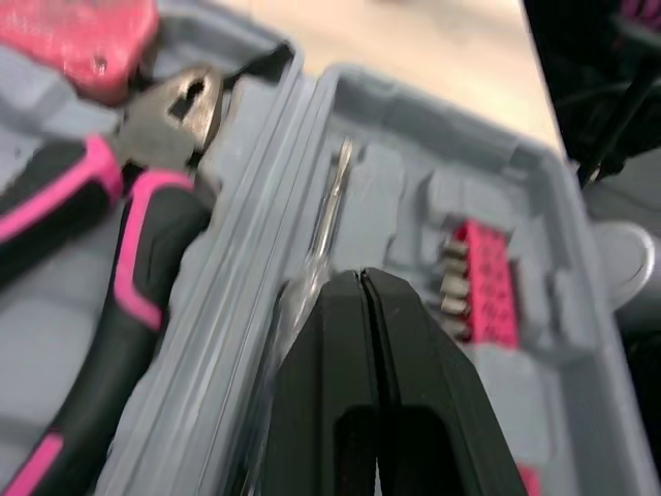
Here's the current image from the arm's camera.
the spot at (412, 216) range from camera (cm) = 15
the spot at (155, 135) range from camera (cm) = 12
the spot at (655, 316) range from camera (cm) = 27
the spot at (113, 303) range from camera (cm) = 9
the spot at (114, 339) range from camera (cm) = 9
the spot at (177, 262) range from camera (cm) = 11
